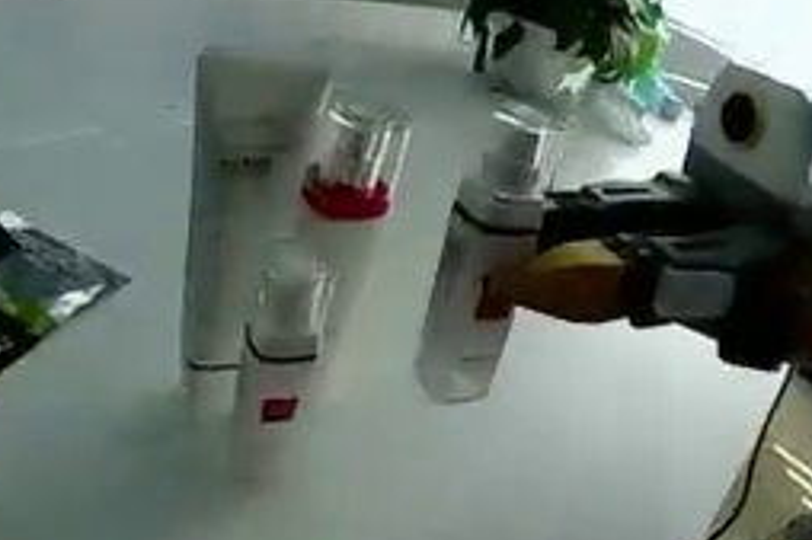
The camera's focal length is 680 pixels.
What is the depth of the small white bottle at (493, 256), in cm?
24.7
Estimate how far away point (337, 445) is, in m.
0.34
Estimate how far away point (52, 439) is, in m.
0.29
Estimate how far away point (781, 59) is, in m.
2.04
